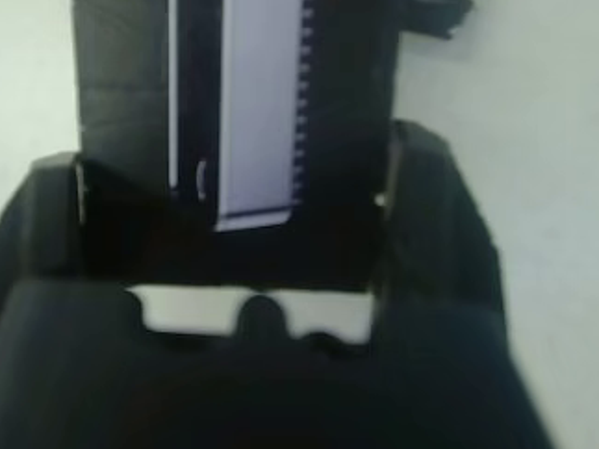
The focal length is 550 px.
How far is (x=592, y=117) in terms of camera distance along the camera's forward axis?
0.578 ft

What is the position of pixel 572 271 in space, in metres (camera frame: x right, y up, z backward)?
(0.076, -0.013, -0.168)

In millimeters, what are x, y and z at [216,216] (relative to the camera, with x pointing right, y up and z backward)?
(-15, 1, -99)

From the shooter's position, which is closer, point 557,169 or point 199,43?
point 199,43

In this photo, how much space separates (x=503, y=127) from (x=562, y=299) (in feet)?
0.172

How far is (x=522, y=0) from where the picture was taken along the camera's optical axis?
183 mm

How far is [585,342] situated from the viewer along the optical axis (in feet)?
0.540

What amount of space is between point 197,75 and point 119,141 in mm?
18

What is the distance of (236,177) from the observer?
0.096m

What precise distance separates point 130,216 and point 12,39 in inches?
4.81

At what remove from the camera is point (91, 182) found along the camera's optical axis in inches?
3.73

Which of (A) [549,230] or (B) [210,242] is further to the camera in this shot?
(A) [549,230]

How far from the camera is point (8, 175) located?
16.7cm

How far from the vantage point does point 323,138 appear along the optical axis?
0.319 ft

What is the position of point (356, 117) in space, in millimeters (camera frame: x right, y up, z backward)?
(10, 19, -97)

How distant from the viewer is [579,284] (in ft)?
0.548

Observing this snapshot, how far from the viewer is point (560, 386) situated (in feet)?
0.531

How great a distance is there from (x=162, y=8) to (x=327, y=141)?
36 mm

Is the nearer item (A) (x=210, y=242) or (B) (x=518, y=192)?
(A) (x=210, y=242)

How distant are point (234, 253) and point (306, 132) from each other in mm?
26

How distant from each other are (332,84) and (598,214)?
4.41 inches
